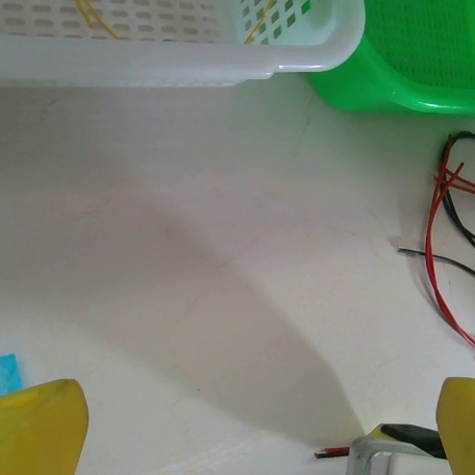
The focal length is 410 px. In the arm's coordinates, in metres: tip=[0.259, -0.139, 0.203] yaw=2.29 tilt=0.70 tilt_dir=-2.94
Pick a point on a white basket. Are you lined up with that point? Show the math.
White basket: at (21, 42)
Spot straight below the gripper: (151, 340)
Gap right in the image ≈ -0.069 m
Gap up in the image ≈ 0.125 m
Image right, in the arm's axes = (cos(yaw), sin(yaw)) = (cos(2.29), sin(2.29)) = (-0.659, 0.752)
Image up, in the arm's axes = (-sin(yaw), cos(yaw)) = (-0.752, -0.659)
Move = gap right × image right + gap up × image up = -0.069 × (-0.659, 0.752) + 0.125 × (-0.752, -0.659) = (-0.049, -0.134) m
Target = tip + move = (0.259, -0.139) + (-0.049, -0.134) = (0.210, -0.273) m
Distance to move = √((-0.049)² + (-0.134)²) = 0.143 m
Lined up (within 0.02 m)? 0.143 ≥ 0.02, so no
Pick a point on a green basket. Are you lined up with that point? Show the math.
Green basket: at (449, 55)
Spot straight below the gripper: (151, 340)
Gap right in the image ≈ 0.267 m
Gap up in the image ≈ 0.255 m
Image right, in the arm's axes = (cos(yaw), sin(yaw)) = (cos(2.29), sin(2.29)) = (-0.659, 0.752)
Image up, in the arm's axes = (-sin(yaw), cos(yaw)) = (-0.752, -0.659)
Move = gap right × image right + gap up × image up = 0.267 × (-0.659, 0.752) + 0.255 × (-0.752, -0.659) = (-0.368, 0.033) m
Target = tip + move = (0.259, -0.139) + (-0.368, 0.033) = (-0.109, -0.106) m
Distance to move = √((-0.368)² + 0.033²) = 0.369 m
Lined up (within 0.02 m)? 0.369 ≥ 0.02, so no
